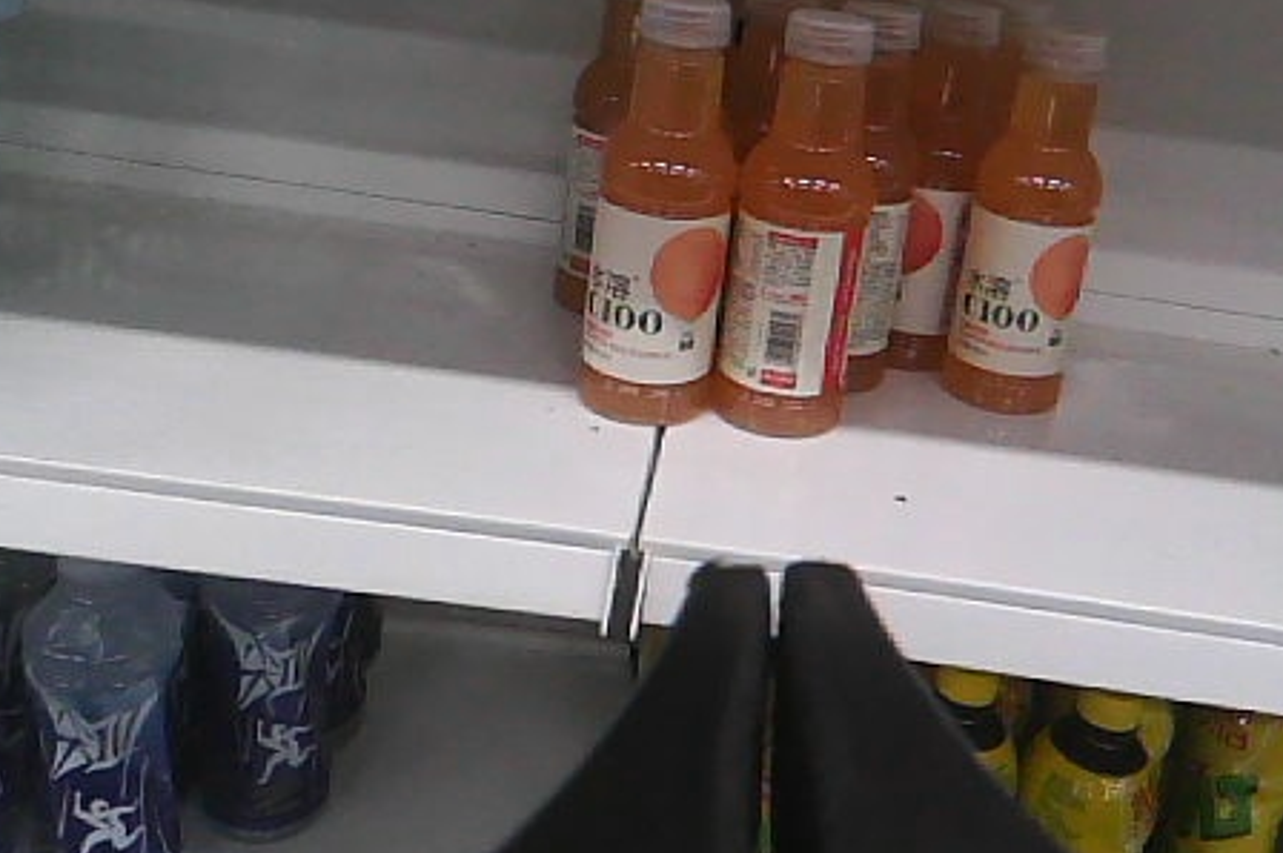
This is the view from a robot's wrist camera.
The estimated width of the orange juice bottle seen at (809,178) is 0.06 m.
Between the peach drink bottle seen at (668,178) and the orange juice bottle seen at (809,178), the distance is 0.06 m.
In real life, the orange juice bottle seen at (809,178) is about 0.20 m long.
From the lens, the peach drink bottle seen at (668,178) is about 0.63 m away.
